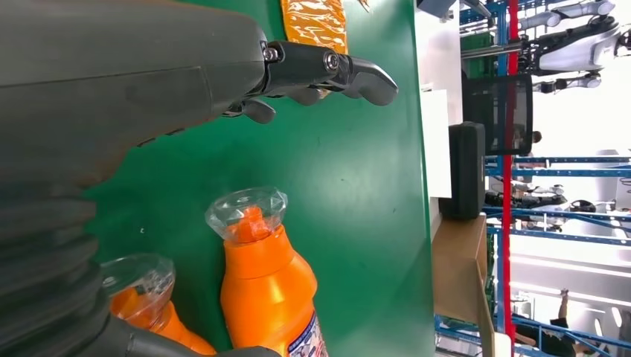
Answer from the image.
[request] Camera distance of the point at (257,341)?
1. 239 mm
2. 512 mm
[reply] 1
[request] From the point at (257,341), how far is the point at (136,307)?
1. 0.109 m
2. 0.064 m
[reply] 1
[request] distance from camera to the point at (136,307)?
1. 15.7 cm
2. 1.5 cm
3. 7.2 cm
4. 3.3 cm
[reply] 1
